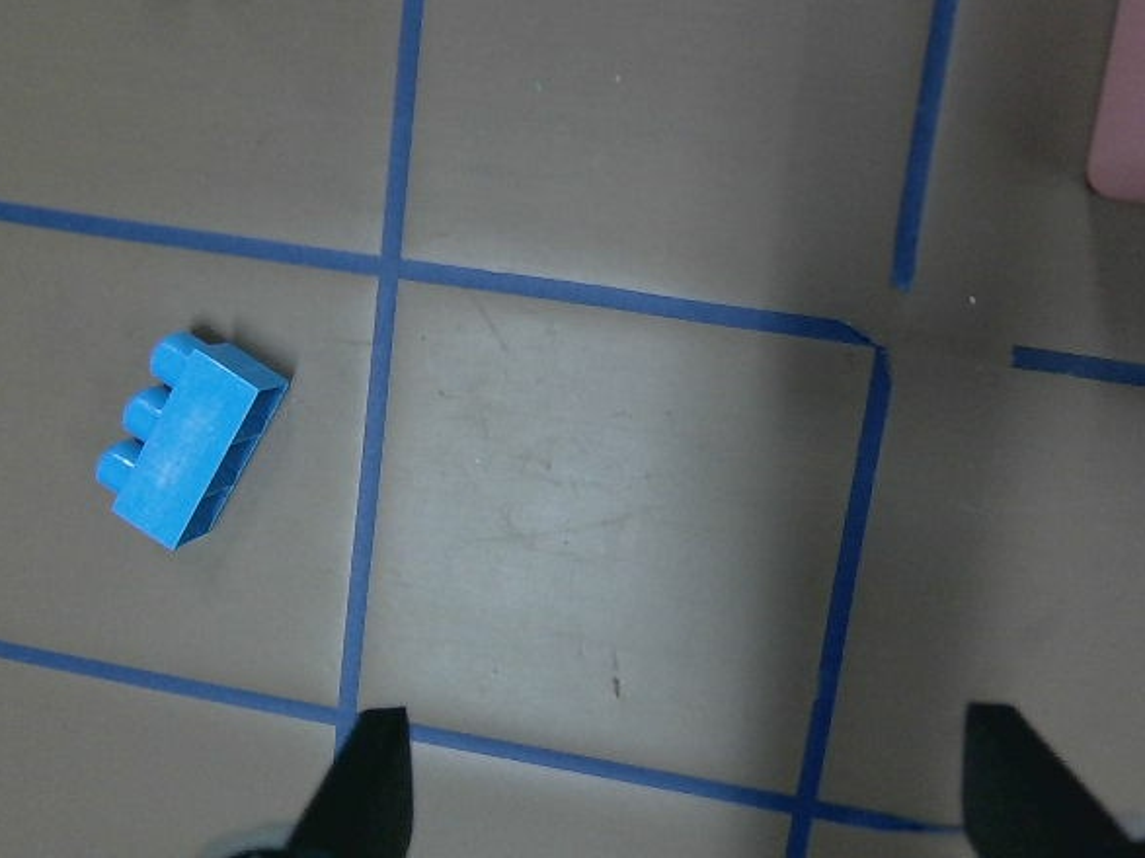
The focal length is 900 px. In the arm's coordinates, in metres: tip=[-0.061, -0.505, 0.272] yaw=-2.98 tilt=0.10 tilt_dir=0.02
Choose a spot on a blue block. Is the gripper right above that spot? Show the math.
Blue block: at (197, 428)
Spot straight below the gripper: (709, 455)
Offset right in the picture ≈ -0.241 m
Offset up in the picture ≈ 0.019 m
Picture right, in the arm's axes = (cos(yaw), sin(yaw)) = (cos(-2.98), sin(-2.98)) = (-0.987, -0.161)
Picture up, in the arm's axes = (-sin(yaw), cos(yaw)) = (0.161, -0.987)
Move = offset right × picture right + offset up × picture up = -0.241 × (-0.987, -0.161) + 0.019 × (0.161, -0.987) = (0.241, 0.020) m
New position = tip + move = (-0.061, -0.505) + (0.241, 0.020) = (0.180, -0.485) m
Distance to move = √(0.241² + 0.020²) = 0.242 m
Lined up (within 0.02 m)? 0.242 ≥ 0.02, so no
